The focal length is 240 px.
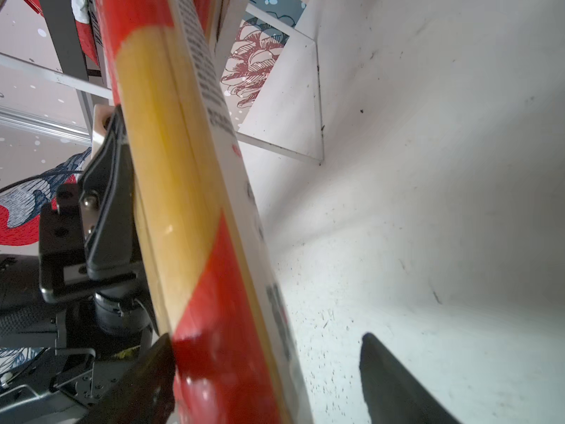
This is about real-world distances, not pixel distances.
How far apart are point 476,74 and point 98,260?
0.874 feet

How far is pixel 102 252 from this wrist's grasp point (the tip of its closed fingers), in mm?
103

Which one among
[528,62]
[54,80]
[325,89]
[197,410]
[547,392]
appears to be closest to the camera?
[197,410]

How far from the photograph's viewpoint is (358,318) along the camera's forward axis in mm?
224

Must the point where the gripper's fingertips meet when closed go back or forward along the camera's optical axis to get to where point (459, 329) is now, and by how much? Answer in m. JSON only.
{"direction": "forward", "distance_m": 0.062}

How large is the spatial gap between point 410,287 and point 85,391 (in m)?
0.296

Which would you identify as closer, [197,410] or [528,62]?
[197,410]

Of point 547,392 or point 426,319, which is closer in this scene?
point 547,392

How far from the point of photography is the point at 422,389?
70mm

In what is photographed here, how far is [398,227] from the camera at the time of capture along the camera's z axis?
20.3 cm

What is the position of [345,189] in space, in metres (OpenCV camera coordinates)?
(0.068, -0.023, 0.267)

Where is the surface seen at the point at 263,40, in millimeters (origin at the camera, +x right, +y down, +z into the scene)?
(-43, -360, 526)

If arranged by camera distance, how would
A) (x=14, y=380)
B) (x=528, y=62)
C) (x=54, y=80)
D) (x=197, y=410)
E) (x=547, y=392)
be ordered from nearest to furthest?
1. (x=197, y=410)
2. (x=547, y=392)
3. (x=528, y=62)
4. (x=54, y=80)
5. (x=14, y=380)

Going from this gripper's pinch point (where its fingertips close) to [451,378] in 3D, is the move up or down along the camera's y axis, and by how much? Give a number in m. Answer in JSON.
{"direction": "down", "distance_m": 0.048}

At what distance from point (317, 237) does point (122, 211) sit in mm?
218

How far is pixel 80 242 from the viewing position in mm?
140

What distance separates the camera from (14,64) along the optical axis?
0.555 feet

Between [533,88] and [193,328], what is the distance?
210mm

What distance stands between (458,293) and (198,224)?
17.0cm

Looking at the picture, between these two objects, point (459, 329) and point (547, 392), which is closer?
point (547, 392)

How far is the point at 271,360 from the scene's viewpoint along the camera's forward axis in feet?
0.238

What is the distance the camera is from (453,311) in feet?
0.528

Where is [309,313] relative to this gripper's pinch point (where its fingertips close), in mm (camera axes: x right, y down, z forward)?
(38, 63, 191)

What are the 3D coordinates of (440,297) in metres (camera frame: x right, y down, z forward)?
(0.106, 0.054, 0.168)

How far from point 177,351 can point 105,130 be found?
186mm

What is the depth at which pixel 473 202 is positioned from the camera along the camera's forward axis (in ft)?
0.529

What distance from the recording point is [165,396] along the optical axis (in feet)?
0.270
